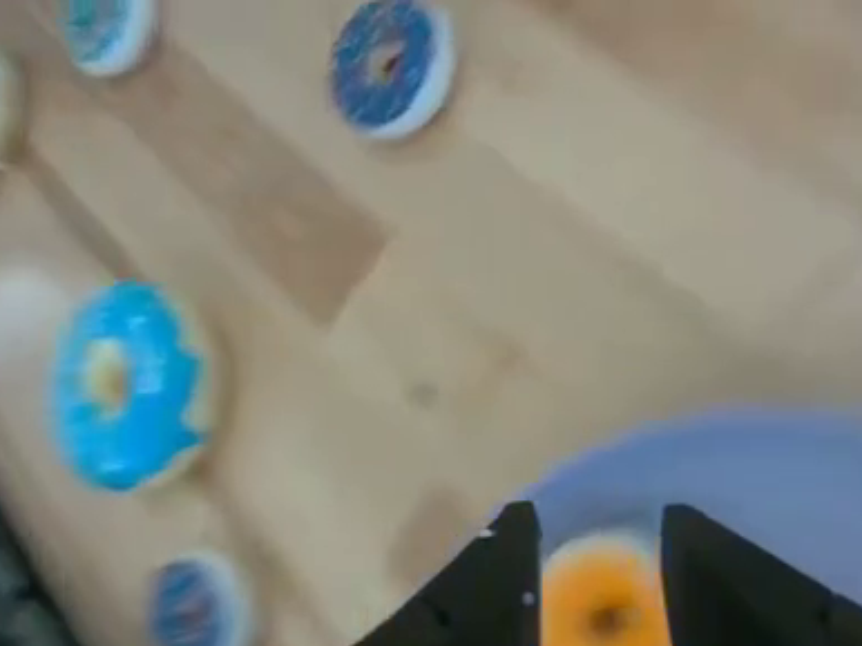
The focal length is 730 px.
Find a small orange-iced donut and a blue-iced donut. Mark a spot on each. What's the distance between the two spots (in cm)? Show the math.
Small orange-iced donut: at (606, 644), depth: about 19.3 cm
Blue-iced donut: at (135, 372), depth: about 27.4 cm
Offset in the image plane: about 18.6 cm
Depth offset = 27.4 - 19.3 = 8.1 cm
Total distance = sqrt(offset in the image plane^2 + depth offset^2) = sqrt(18.6^2 + 8.1^2) = 20.3 cm
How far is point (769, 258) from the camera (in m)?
0.20
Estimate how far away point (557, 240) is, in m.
0.23
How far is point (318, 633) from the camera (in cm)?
26.5
